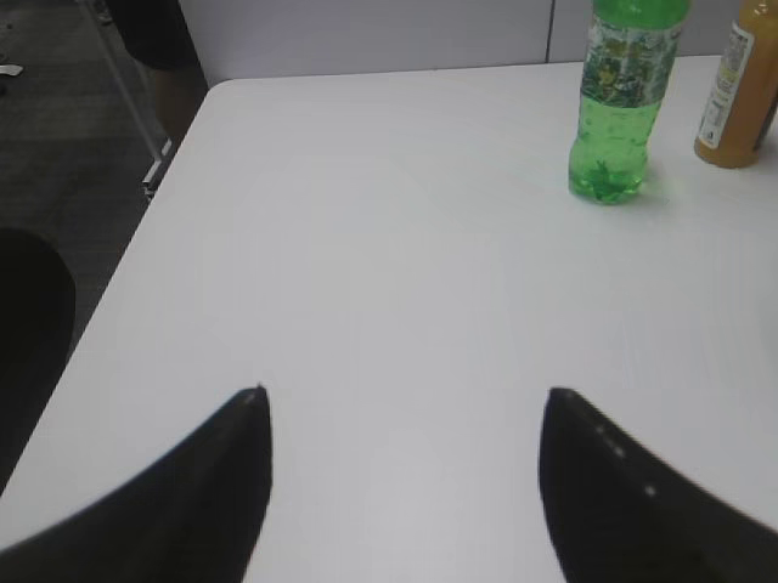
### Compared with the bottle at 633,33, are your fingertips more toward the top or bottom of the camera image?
The fingertips are nearer the bottom of the camera image than the bottle at 633,33.

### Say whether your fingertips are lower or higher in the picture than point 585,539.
The fingertips are higher in the picture.

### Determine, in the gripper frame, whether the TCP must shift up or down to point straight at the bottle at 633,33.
For pointing at the bottle at 633,33, the required vertical shift in the gripper's frame is up.

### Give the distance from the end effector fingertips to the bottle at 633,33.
The fingertips are 33.7 centimetres from the bottle at 633,33.

